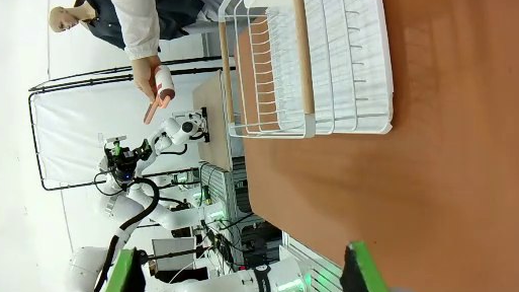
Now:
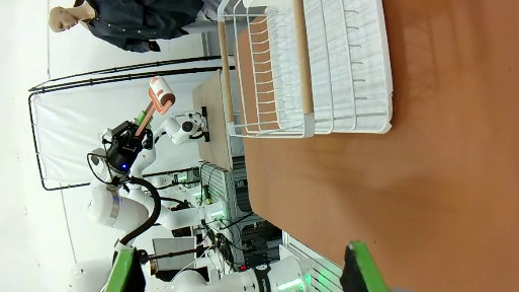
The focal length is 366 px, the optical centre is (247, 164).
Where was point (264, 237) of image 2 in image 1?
[264, 238]
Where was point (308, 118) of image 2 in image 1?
[308, 118]
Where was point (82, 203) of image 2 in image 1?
[82, 203]
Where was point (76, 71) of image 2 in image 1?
[76, 71]
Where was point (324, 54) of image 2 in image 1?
[325, 54]
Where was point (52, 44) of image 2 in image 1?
[52, 43]
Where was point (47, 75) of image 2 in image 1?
[47, 75]
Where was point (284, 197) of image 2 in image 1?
[284, 197]
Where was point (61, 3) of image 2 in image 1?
[61, 3]
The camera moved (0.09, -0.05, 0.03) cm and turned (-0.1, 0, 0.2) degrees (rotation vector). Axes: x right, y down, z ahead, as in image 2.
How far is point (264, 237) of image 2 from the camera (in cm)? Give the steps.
Match in image 1: (264, 238)
Lens distortion: small
Corrected for the turn = (264, 238) rotated by (0.1, 0, -0.2) degrees = (264, 237)
Shift in x = 264 - 264 = 0 px, too small to triangulate
Depth by eye: about 232.2 cm
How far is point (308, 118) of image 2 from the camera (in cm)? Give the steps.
Match in image 1: (308, 118)
Lens distortion: small
Corrected for the turn = (308, 118) rotated by (0.1, 0, -0.2) degrees = (308, 117)
Shift in y = 117 - 118 = -1 px, too small to triangulate
Depth by eye: about 45.1 cm
